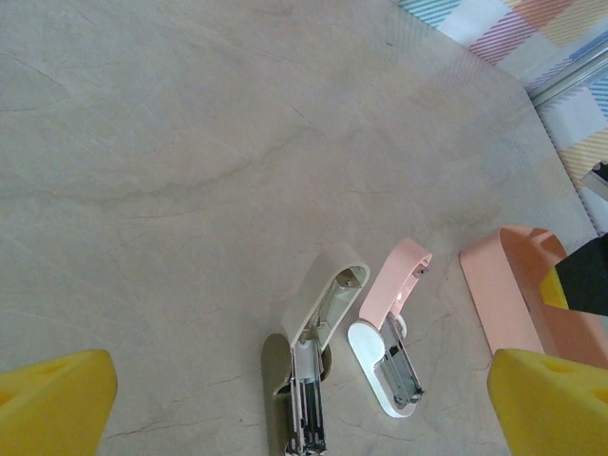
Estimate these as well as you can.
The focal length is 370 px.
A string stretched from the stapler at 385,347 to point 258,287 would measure 80 millimeters.
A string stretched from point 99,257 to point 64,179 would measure 42 millimeters.
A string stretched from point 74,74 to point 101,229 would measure 92 millimeters.
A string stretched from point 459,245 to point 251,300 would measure 232 millimeters.
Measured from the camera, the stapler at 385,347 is 214 millimeters away.
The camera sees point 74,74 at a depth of 201 millimeters.
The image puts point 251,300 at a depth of 206 millimeters.
